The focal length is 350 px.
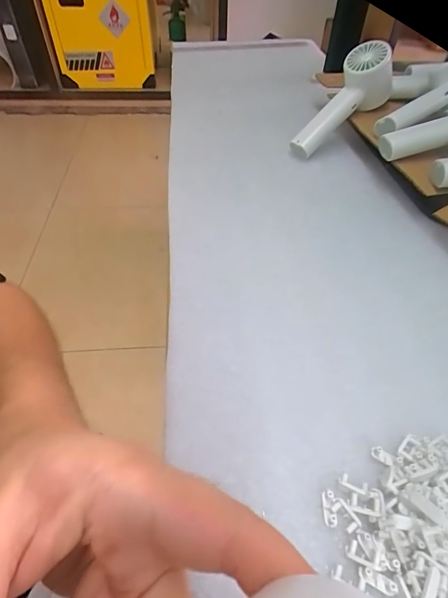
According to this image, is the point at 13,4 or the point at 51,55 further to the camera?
the point at 51,55

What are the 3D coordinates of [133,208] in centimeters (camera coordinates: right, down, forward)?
(-44.2, -43.7, 170.7)

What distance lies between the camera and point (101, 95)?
1.874 meters

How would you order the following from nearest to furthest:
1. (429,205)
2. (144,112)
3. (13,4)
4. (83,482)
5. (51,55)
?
(83,482) → (429,205) → (13,4) → (51,55) → (144,112)

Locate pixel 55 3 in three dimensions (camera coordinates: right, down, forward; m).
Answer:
(-0.679, -1.192, 1.419)

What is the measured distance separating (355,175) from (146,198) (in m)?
1.327

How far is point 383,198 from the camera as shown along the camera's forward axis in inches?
16.95

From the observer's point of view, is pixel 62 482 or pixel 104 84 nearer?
pixel 62 482

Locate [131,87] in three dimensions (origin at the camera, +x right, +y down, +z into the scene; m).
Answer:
(-0.498, -1.144, 1.903)

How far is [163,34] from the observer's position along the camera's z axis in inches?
70.62

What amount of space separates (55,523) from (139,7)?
5.899ft

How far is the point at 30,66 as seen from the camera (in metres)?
1.671

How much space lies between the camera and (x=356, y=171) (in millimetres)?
456

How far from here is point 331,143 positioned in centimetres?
49.0

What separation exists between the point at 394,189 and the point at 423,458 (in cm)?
30.1

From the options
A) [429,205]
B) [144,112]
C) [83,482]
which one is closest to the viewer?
[83,482]

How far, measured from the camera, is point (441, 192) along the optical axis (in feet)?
1.186

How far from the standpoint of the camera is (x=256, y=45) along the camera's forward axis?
82.8cm

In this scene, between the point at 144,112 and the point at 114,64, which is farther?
the point at 144,112

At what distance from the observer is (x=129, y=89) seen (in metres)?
1.918

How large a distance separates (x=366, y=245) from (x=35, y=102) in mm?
1969

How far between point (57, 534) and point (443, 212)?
40.5 centimetres
